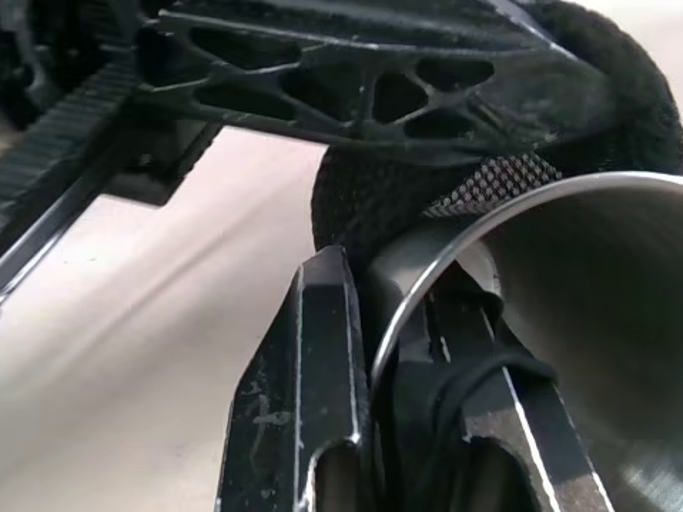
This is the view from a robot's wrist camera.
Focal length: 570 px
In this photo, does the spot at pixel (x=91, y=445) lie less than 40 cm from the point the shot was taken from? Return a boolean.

True

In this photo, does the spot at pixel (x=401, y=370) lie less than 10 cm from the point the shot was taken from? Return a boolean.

True

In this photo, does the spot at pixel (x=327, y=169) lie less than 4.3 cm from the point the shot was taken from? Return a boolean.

False

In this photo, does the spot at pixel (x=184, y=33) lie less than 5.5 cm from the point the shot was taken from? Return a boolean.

False

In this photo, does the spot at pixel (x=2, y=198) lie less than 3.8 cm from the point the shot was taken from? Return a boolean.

False

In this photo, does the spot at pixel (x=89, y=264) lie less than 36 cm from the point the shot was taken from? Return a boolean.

True

